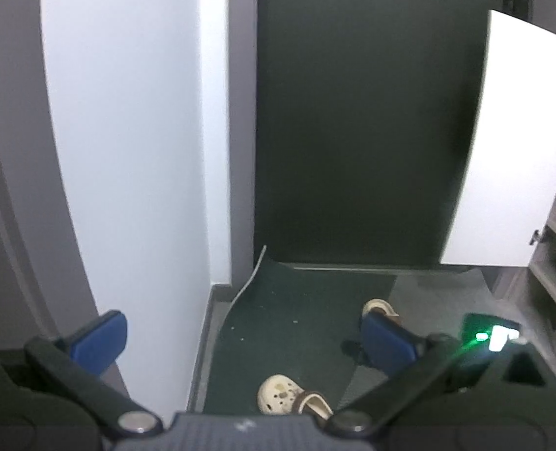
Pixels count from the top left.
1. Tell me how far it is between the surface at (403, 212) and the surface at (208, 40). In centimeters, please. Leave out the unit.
83.4
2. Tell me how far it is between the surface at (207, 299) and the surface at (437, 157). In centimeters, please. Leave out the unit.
86.9
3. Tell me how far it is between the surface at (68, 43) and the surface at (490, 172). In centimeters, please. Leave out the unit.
107.5
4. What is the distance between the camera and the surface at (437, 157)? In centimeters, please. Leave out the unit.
112.0
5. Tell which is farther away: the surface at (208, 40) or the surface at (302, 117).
surface at (302, 117)
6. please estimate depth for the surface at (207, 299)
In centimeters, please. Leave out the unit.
109.4
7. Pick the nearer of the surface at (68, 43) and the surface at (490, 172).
surface at (68, 43)
